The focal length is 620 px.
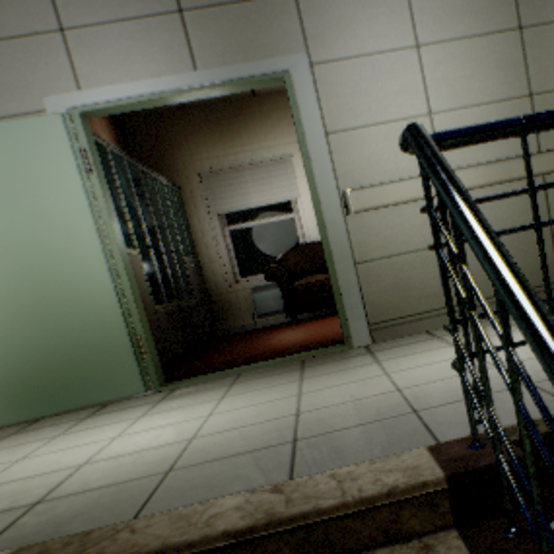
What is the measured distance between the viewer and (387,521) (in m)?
1.68

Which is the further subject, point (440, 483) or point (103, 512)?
point (103, 512)

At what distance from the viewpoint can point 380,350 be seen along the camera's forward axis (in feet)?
14.5

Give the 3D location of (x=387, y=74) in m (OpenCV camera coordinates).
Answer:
(0.88, -1.48, 4.93)

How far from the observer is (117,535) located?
1884 millimetres

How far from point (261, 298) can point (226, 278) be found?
2.01ft

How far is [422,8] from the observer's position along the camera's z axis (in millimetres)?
4914

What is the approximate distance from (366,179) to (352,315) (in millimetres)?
1045

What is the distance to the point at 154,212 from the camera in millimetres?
7761

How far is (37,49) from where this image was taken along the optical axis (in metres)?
5.08

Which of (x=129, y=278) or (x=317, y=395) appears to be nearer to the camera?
(x=317, y=395)

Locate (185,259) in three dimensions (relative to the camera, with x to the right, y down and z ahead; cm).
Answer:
(-110, -16, 878)

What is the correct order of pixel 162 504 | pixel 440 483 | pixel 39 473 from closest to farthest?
pixel 440 483, pixel 162 504, pixel 39 473

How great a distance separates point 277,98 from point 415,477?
8.87 metres

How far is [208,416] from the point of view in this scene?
3.46 meters

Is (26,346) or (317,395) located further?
(26,346)

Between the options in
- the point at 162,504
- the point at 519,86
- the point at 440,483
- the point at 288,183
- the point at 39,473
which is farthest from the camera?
the point at 288,183

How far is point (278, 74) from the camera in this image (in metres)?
4.98

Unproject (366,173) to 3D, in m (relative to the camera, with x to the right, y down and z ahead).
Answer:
(0.72, -0.76, 4.94)

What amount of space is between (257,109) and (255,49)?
5071 mm

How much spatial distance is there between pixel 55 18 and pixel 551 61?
358cm

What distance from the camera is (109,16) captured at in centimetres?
505

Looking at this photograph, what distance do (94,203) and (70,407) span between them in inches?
58.9
